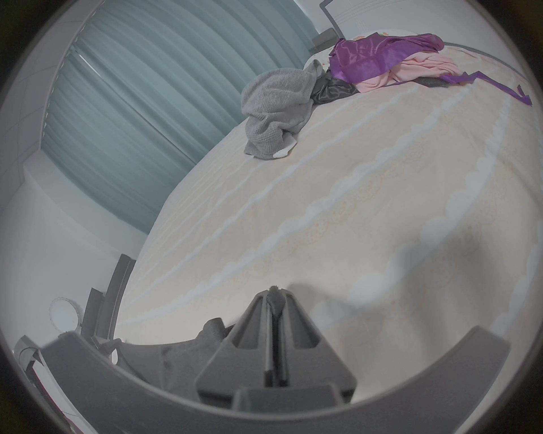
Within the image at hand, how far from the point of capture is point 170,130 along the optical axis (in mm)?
1084

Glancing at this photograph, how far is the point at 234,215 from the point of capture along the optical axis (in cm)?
20.9

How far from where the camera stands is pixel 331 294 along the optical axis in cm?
8.3

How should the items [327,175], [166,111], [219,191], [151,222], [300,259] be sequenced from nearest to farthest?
[300,259]
[327,175]
[219,191]
[166,111]
[151,222]

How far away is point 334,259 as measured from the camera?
95 mm

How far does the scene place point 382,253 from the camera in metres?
0.076

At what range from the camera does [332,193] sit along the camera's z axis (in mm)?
126

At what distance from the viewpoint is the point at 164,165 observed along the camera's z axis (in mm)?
1313

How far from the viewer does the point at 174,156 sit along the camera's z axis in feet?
4.163

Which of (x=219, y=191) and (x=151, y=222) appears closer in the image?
(x=219, y=191)

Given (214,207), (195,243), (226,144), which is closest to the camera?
(195,243)

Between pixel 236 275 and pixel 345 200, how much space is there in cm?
12.5

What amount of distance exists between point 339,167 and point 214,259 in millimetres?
185

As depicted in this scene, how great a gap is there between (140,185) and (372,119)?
7.098 ft

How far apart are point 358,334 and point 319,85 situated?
1.326 ft

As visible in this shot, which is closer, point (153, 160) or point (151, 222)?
point (153, 160)

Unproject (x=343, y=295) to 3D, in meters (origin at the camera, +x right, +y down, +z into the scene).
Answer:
(0.045, 0.049, 0.078)

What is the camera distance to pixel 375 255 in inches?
3.09

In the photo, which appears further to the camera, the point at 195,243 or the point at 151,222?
the point at 151,222

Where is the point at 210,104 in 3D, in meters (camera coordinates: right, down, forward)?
(-0.518, -0.964, 1.012)

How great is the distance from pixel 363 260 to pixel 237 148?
475 mm

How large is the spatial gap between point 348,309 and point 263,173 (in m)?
0.206

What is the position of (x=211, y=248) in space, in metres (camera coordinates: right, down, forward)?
(-0.086, 0.045, 0.201)
